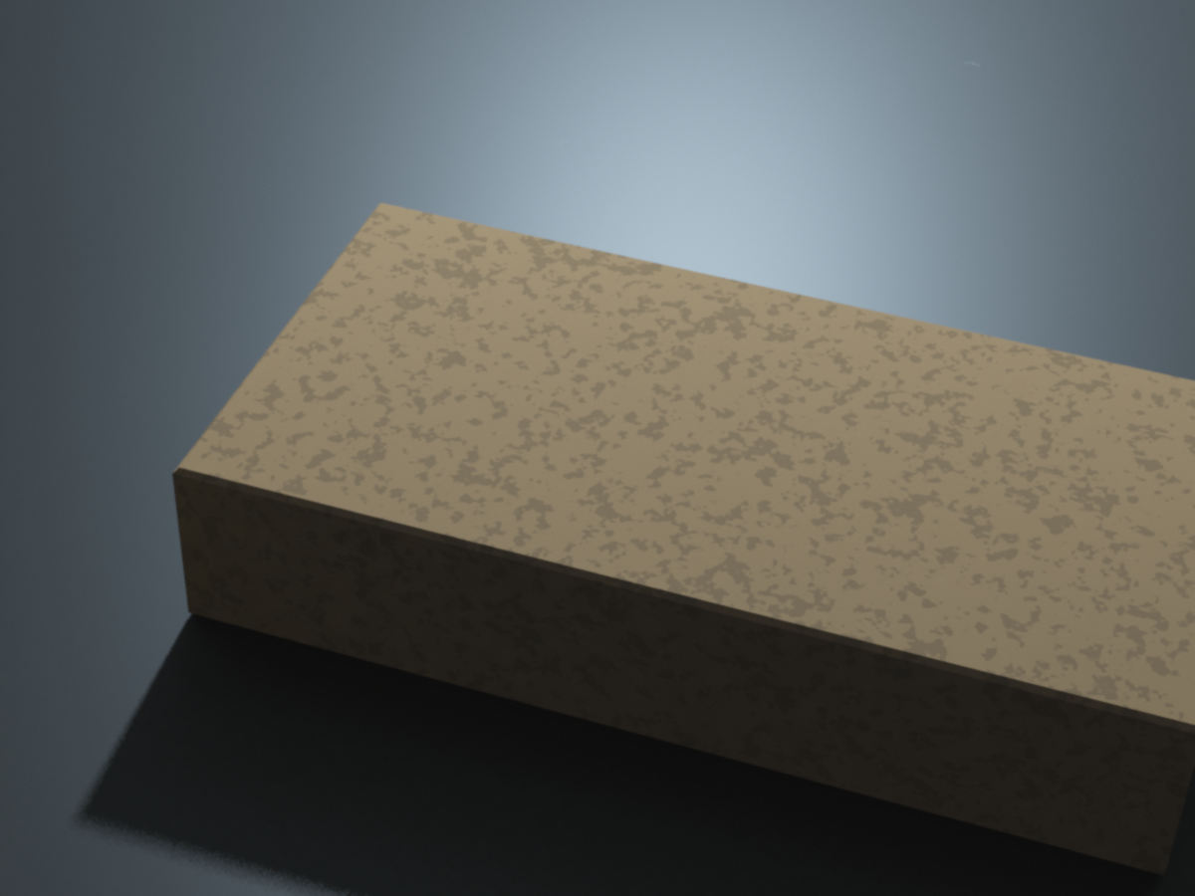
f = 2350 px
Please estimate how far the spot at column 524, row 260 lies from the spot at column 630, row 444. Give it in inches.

1.9 inches

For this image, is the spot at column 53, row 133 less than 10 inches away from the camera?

Nope

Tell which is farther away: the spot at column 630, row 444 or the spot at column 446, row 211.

The spot at column 446, row 211

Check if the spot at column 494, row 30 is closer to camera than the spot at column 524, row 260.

Nope

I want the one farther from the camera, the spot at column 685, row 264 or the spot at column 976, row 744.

The spot at column 685, row 264

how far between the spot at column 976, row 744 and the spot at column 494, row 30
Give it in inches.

9.1 inches

